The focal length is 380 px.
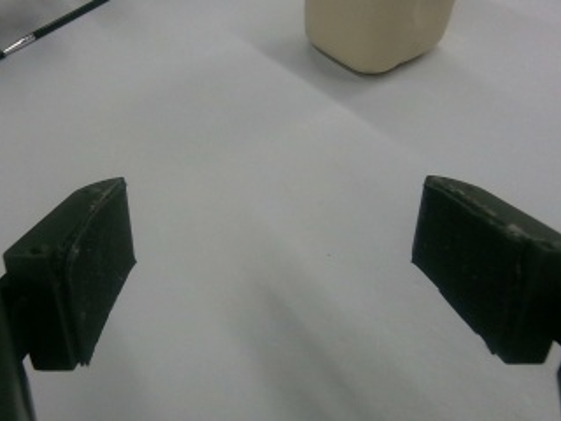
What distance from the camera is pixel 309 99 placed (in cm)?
25.9

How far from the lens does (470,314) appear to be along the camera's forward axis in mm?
88

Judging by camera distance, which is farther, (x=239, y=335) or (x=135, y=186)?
(x=135, y=186)

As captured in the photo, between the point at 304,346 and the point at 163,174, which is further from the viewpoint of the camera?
the point at 163,174

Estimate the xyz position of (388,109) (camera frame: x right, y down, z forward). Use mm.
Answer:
(68, -64, 249)

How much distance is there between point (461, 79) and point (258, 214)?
0.173m

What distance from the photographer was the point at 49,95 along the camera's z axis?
0.276 metres

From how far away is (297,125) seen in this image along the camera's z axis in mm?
243

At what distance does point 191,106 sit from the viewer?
10.21 inches

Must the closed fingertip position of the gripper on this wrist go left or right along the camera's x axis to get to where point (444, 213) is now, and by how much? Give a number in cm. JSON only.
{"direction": "right", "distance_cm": 3.9}

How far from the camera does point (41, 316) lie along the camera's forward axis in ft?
0.214

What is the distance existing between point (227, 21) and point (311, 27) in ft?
0.297

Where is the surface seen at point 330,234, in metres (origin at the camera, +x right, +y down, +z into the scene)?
(0.024, 0.012, 0.191)

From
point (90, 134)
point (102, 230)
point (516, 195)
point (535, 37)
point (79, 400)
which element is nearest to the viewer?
point (102, 230)

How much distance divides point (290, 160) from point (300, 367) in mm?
116

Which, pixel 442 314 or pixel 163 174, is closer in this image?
pixel 442 314

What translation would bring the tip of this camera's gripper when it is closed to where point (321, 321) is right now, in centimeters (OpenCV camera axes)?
(1.9, 4.1, 5.1)

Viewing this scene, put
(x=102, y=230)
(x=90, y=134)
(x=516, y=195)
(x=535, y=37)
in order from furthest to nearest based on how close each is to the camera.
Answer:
(x=535, y=37), (x=90, y=134), (x=516, y=195), (x=102, y=230)

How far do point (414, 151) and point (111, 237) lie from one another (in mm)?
186

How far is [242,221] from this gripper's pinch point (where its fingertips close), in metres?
0.087

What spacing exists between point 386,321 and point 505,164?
11.8cm

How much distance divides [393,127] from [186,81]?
0.494 ft

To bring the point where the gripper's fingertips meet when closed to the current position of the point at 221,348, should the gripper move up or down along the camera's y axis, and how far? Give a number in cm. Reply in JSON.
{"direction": "down", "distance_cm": 5.1}

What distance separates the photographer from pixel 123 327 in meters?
0.164

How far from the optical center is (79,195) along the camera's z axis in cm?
8.3

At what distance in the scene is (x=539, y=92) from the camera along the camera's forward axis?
0.254 meters

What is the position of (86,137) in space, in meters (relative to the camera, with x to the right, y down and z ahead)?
(-0.129, -0.049, 0.244)
